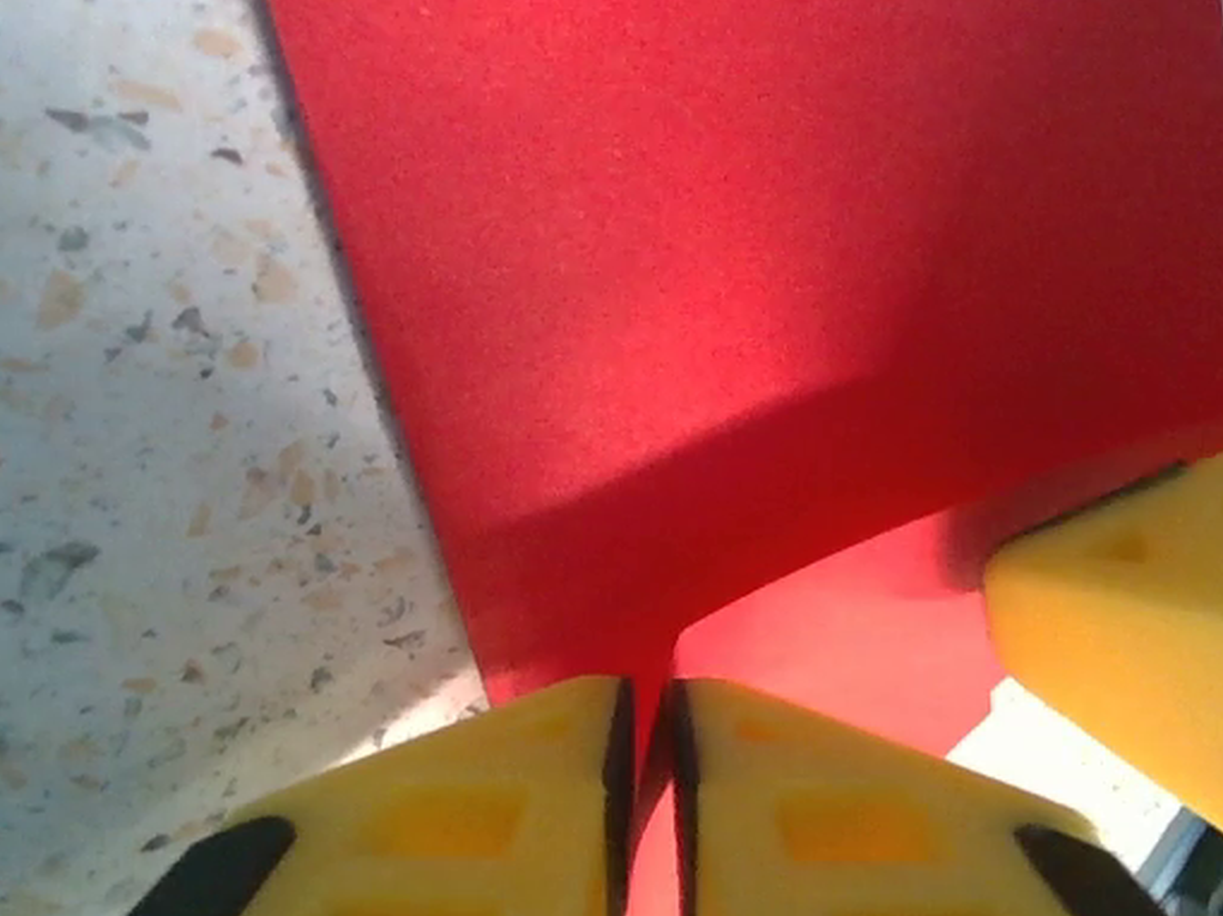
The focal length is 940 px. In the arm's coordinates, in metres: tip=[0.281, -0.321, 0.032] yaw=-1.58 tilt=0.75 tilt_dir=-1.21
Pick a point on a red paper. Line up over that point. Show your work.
Red paper: pixel (775, 152)
Where the gripper would land: (553, 655)
Gap right in the picture ≈ 0.029 m
Gap up in the picture ≈ 0.055 m
Picture right, in the arm's axes = (cos(yaw), sin(yaw)) = (cos(-1.58), sin(-1.58)) = (-0.009, -1.000)
Picture up, in the arm's axes = (-sin(yaw), cos(yaw)) = (1.000, -0.009)
Move = gap right * picture right + gap up * picture up = 0.029 * (-0.009, -1.000) + 0.055 * (1.000, -0.009) = (0.055, -0.029) m
New position = tip + move = (0.281, -0.321) + (0.055, -0.029) = (0.336, -0.350) m
Distance to move = sqrt(0.055^2 + (-0.029)^2) = 0.062 m
Lined up before the move (within 0.02 m)? 0.062 >= 0.02, so no
